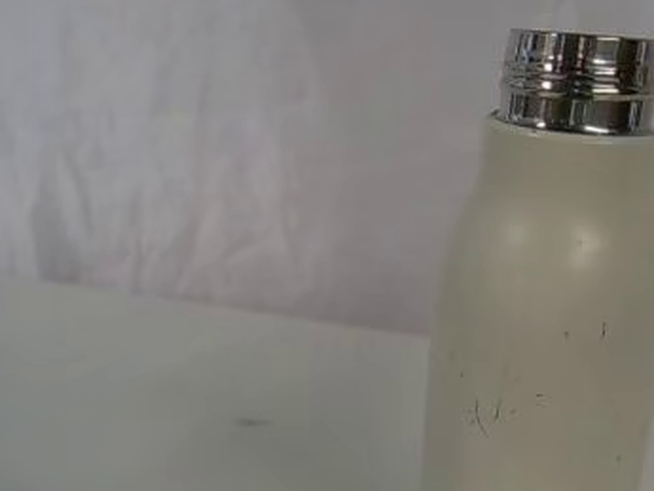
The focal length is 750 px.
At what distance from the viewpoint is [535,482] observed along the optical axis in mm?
187

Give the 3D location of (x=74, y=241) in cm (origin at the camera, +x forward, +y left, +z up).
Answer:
(73.9, 23.2, 0.1)

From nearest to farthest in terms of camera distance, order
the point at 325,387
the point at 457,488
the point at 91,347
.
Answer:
the point at 457,488 < the point at 325,387 < the point at 91,347

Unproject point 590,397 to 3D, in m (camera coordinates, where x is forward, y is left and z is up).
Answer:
(0.181, -0.067, -0.038)

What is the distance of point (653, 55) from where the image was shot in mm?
175

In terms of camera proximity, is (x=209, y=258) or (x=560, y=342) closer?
(x=560, y=342)

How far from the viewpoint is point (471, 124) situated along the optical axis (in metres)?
0.582

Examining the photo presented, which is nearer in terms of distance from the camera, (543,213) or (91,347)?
(543,213)

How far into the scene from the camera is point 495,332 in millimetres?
184

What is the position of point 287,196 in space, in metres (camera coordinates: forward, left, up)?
(0.652, 0.032, 0.041)

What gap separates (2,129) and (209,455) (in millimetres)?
447

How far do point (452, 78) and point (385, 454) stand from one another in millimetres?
304

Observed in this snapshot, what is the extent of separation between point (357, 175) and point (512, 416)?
0.452 meters

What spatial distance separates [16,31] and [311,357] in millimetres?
399

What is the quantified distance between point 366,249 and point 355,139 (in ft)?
0.299

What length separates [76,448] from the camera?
1.390 feet

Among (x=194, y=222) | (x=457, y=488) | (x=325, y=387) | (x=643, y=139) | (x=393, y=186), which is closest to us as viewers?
(x=643, y=139)

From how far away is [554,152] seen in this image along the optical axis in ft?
0.585

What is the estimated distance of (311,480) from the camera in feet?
1.272

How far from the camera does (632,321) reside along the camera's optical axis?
17.6cm

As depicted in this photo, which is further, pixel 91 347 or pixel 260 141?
pixel 260 141

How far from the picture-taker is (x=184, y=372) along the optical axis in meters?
0.517

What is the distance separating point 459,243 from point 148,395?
33.7cm
